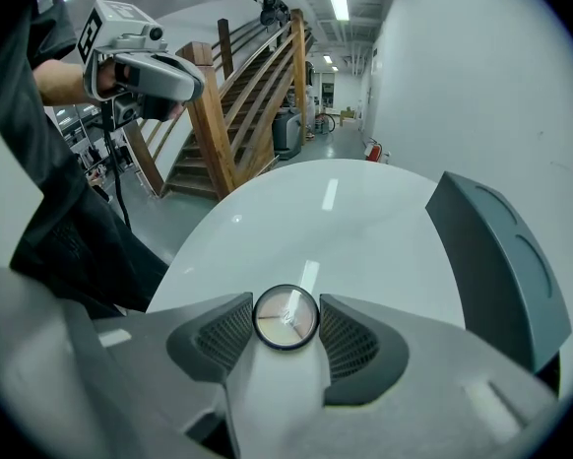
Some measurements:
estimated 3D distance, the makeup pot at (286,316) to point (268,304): 18 millimeters
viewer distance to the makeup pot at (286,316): 117 millimeters
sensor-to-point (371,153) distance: 1439 millimeters
